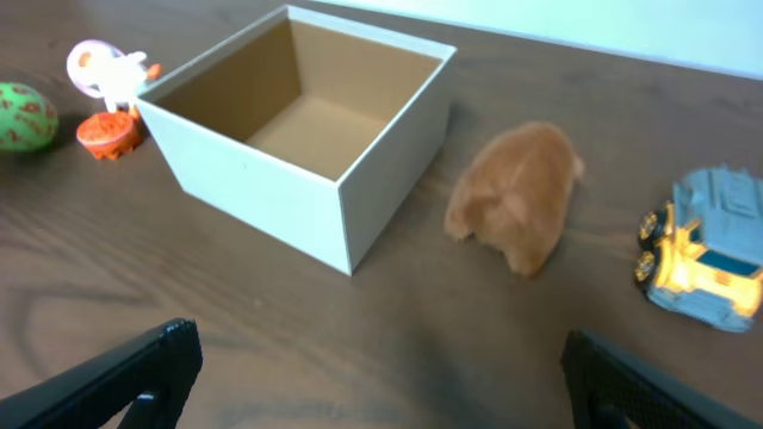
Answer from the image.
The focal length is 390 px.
does the gripper need to shift left to line up with the toy truck at 698,272
No
Sighting down the gripper, is the plush at 509,198 within 0.038 m of that line?
No
How far past the fingertips, in the pointing direction, is the toy truck at 698,272? Give it in m.
0.140 m
Along the approach direction, how far is the plush at 509,198 past the fingertips? Give it in m.
0.173 m
